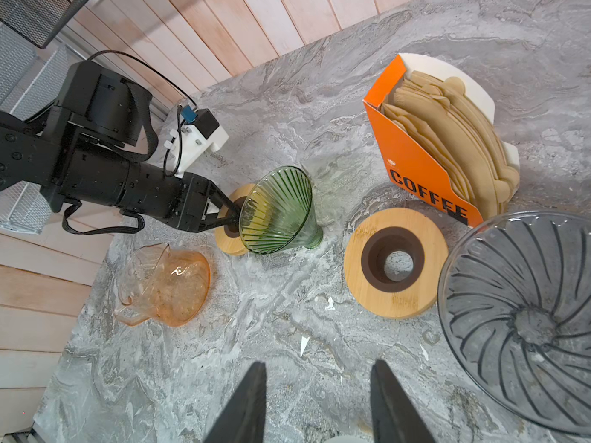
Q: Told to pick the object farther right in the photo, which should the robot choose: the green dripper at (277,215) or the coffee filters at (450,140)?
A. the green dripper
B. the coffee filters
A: B. the coffee filters
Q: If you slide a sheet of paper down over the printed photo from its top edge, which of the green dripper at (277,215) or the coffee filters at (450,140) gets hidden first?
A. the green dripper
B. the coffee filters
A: B. the coffee filters
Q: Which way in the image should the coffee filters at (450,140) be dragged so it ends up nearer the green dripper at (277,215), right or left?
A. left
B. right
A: A. left
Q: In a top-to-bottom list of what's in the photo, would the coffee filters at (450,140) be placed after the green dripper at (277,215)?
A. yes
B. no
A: B. no
